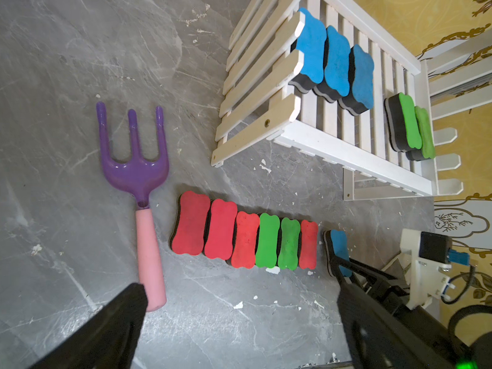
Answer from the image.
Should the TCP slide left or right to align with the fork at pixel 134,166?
Looks like left.
